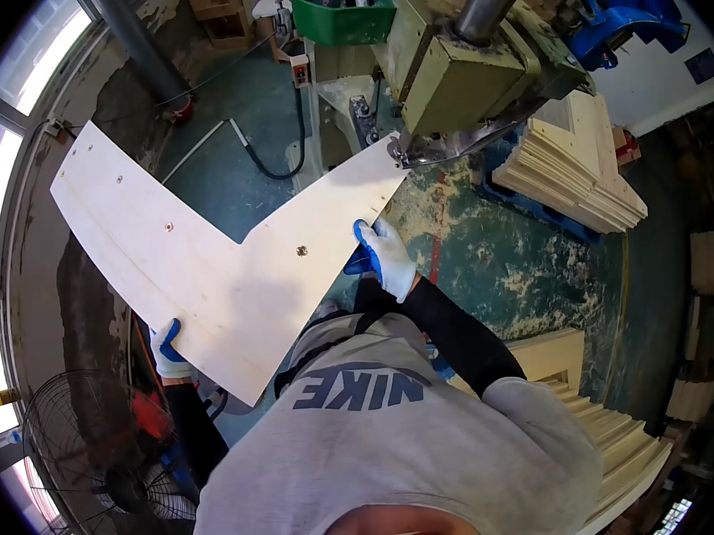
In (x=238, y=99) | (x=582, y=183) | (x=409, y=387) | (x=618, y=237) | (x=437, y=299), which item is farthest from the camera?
(x=618, y=237)

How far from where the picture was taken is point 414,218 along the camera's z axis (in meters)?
1.503

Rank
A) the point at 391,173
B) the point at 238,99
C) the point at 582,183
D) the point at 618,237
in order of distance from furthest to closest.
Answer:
the point at 618,237, the point at 238,99, the point at 582,183, the point at 391,173

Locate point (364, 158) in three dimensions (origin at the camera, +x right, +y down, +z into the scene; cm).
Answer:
(1.1, -18.8, 44.4)

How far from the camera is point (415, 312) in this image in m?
0.423

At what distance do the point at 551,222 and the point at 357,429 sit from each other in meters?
1.968

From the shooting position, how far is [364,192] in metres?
0.441

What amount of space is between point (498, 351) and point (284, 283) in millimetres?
351

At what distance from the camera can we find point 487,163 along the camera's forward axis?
1.475m

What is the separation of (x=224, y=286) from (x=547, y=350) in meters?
1.569

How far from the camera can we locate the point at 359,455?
0.191 m

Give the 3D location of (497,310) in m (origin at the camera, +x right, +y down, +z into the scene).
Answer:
(0.857, 0.264, 1.495)

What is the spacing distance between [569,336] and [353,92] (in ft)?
5.319

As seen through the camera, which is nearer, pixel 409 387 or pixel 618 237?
pixel 409 387

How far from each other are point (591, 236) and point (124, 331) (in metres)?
3.520

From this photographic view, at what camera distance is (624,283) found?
159.8 cm

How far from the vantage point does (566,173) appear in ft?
3.412

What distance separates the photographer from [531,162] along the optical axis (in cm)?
107.3

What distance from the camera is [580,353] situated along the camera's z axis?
1.183 metres

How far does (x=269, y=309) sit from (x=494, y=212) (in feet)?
5.132

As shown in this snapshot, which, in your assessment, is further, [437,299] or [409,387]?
[437,299]

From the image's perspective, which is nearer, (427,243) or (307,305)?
(307,305)

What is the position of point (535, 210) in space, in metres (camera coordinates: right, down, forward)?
(1.165, -0.383, 1.484)
